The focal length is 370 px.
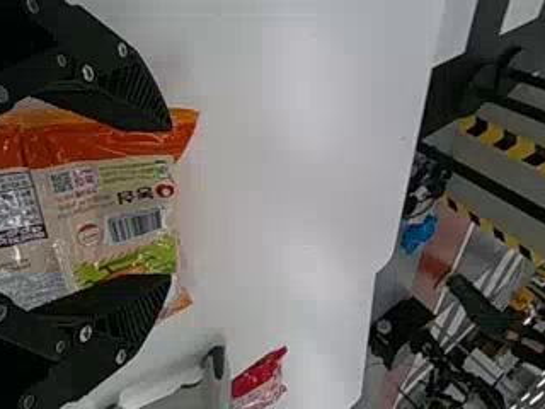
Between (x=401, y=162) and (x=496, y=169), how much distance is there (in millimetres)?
2071

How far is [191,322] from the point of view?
465 mm

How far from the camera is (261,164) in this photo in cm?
38.4

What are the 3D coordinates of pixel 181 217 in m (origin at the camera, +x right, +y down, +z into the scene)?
(-0.087, 0.012, 0.362)

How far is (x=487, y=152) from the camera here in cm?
222.2

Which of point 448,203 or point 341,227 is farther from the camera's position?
point 448,203

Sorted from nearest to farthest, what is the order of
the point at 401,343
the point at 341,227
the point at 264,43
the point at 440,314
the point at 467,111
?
1. the point at 264,43
2. the point at 341,227
3. the point at 467,111
4. the point at 401,343
5. the point at 440,314

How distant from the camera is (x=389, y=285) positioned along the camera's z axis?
10.530ft

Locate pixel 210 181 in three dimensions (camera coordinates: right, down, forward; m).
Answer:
(-0.059, -0.022, 0.358)

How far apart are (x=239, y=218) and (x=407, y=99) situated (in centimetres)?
27.0

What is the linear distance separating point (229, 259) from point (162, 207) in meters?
0.14

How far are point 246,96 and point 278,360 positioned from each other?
551 mm

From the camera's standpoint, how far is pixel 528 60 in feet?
7.82

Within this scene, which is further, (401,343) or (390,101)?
(401,343)

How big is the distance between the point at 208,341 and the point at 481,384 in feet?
11.12

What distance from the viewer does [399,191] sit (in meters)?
0.60

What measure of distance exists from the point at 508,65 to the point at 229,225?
99.13 inches

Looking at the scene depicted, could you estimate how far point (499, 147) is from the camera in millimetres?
2099

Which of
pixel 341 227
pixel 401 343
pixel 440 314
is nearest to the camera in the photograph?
pixel 341 227

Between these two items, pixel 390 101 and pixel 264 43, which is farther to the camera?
pixel 390 101

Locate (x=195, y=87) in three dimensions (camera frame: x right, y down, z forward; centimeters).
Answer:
(-6.1, -9.2, 29.6)

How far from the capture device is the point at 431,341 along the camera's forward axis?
11.367 ft

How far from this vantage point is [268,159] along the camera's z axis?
0.39 m
